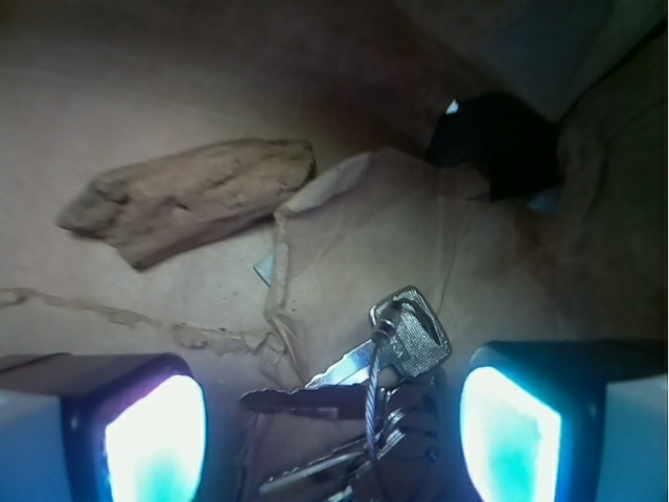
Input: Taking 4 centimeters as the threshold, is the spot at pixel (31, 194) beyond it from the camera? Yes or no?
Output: Yes.
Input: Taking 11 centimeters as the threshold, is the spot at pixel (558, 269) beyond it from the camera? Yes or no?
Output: No.
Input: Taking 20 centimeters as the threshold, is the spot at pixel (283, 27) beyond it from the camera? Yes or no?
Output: No.
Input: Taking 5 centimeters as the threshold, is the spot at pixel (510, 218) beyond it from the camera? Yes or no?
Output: Yes.
